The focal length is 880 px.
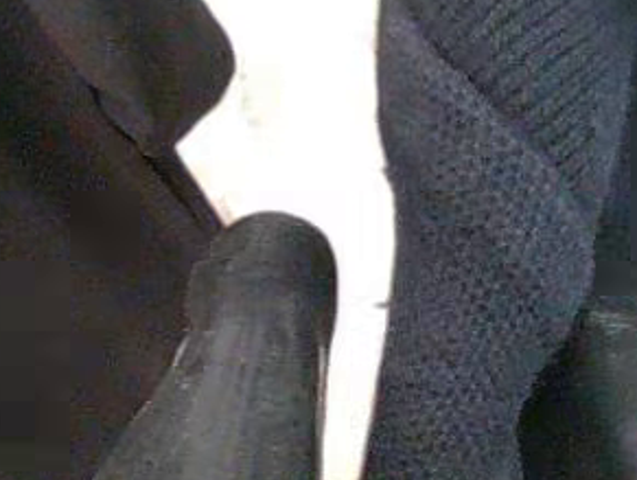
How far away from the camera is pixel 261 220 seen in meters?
0.102

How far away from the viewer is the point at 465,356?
64mm

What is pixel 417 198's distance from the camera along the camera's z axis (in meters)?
0.064

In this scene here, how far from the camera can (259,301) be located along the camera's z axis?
0.080 m

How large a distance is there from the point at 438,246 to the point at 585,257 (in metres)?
0.012

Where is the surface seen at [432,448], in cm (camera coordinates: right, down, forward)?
(0.8, 1.5, 6.5)

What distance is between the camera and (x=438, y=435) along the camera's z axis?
0.065m

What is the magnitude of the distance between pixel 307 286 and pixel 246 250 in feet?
0.036

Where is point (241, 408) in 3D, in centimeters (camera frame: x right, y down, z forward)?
(-0.6, 1.3, 6.8)

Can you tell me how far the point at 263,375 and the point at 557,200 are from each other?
2.7 cm

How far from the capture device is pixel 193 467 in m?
0.064

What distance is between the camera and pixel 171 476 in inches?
2.49

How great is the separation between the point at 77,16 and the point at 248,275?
0.993 feet

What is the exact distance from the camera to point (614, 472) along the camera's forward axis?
2.47 inches

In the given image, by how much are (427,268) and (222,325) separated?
2.2cm

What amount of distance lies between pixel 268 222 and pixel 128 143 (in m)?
0.333

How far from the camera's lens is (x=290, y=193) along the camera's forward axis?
90.8 cm

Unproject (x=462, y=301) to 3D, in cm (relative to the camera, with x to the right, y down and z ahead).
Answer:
(1.0, 0.4, 6.3)
